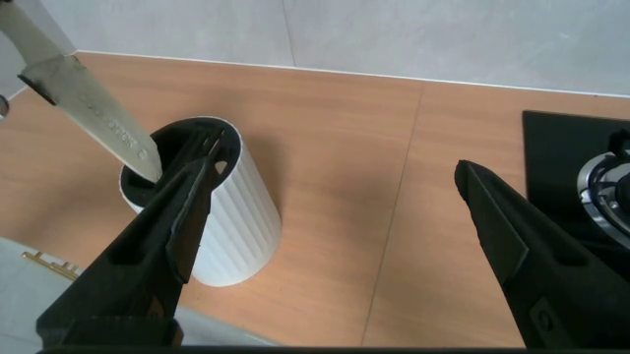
Q: Are the camera and the white ribbed knife holder @ (236,241) more than 300 millimeters apart?
A: Yes.
Q: Estimate, in the real 3D scene, the distance from the point at (619,303) to the white ribbed knife holder @ (236,241). Use mm. A rough figure will do.
A: 375
Q: Is the point at (358,131) set back farther from the camera than the point at (403,296)?
A: Yes.
Q: How far is the point at (619,303) from me, looking through this camera, in mm? A rough figure will do.
A: 64
